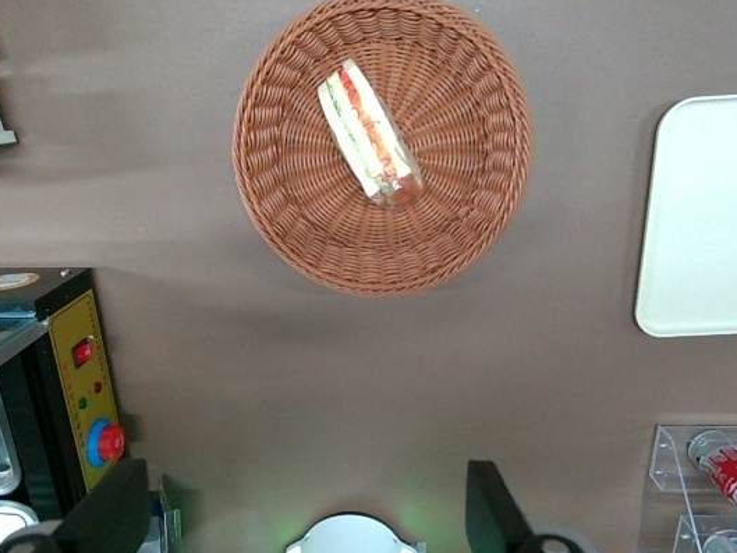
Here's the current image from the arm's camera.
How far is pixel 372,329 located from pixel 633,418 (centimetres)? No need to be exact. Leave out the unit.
35
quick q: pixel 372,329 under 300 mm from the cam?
No
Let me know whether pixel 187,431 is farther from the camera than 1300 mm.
No
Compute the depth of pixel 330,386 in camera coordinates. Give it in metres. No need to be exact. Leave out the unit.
0.68
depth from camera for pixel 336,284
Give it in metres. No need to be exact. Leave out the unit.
0.59
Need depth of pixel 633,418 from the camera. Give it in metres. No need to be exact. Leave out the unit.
0.69
